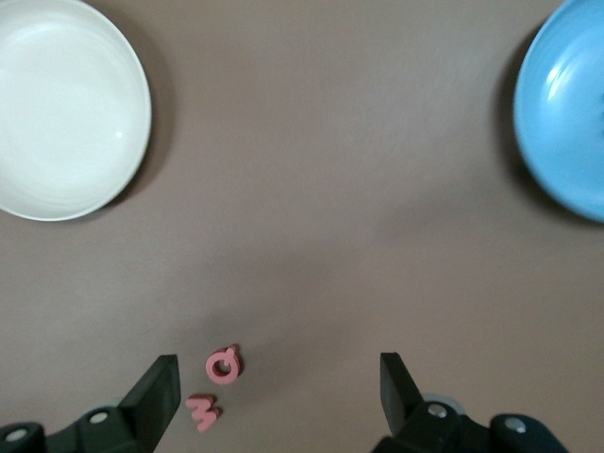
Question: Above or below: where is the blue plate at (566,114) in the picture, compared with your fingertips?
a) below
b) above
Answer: b

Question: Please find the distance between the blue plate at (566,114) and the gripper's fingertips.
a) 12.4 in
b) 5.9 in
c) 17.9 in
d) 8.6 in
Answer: a

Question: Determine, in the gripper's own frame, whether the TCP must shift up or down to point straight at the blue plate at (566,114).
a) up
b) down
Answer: a

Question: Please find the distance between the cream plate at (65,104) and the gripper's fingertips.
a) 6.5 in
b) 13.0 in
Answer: b

